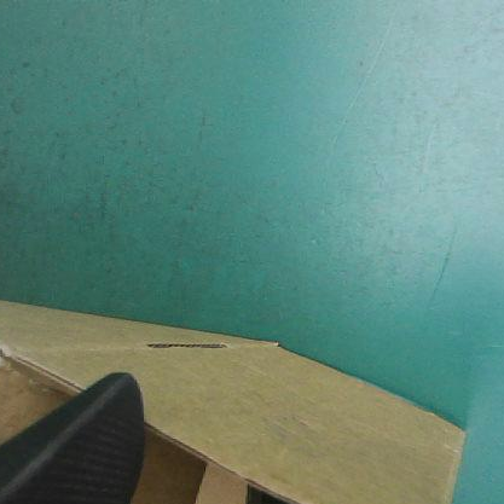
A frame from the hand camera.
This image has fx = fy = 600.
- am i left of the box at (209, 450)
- No
